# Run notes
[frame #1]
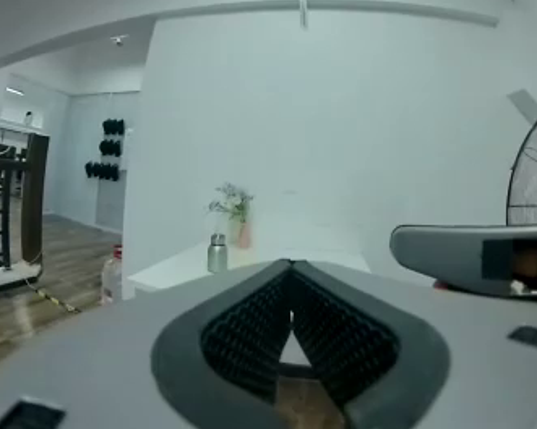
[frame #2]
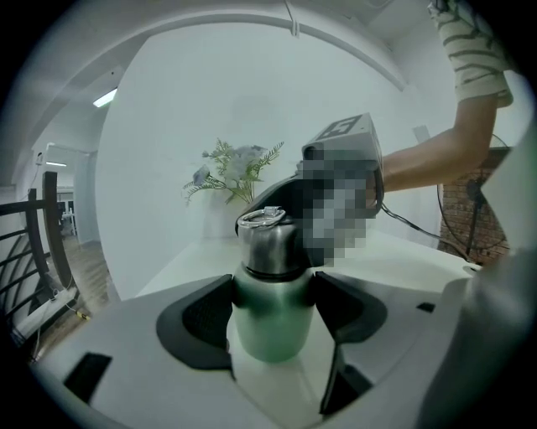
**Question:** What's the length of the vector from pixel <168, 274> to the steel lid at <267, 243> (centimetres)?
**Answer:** 26.8 cm.

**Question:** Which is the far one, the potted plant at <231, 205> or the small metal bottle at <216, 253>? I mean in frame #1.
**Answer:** The potted plant.

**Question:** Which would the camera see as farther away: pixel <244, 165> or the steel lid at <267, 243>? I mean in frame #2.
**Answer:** Pixel <244, 165>.

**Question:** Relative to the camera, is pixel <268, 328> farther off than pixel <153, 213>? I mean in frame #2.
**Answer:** No.

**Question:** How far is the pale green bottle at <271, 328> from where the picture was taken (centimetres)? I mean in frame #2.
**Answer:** 8.6 cm.

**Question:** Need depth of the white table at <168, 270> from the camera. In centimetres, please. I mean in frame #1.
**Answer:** 86.2 cm.

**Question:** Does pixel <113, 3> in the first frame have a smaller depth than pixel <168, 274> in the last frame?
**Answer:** No.

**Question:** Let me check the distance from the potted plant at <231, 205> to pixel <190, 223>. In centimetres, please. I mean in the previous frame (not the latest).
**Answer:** 36.2 cm.

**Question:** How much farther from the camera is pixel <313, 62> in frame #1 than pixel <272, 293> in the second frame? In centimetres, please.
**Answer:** 103.2 cm.

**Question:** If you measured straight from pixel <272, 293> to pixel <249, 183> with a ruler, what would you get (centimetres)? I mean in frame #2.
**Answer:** 30.9 cm.

